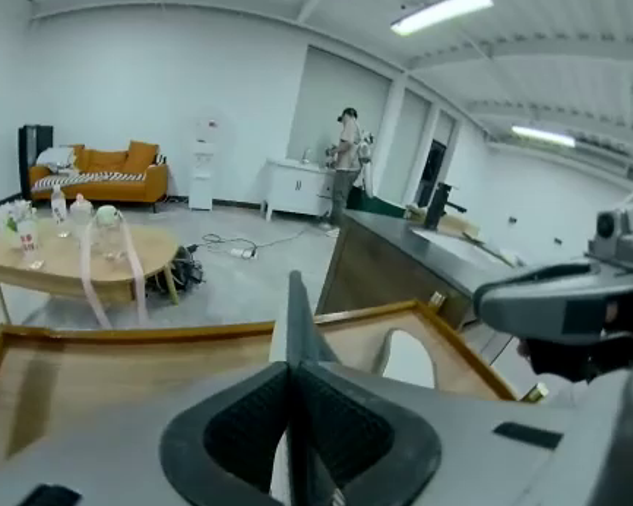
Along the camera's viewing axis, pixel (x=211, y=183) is 2.48 metres out.
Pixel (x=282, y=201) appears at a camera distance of 2.81 metres.
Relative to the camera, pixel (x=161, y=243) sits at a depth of 0.78 metres.
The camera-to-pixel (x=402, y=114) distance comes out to 3.45 metres.
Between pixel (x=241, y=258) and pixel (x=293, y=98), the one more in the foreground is pixel (x=241, y=258).
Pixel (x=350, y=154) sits 2.64 metres from the camera.
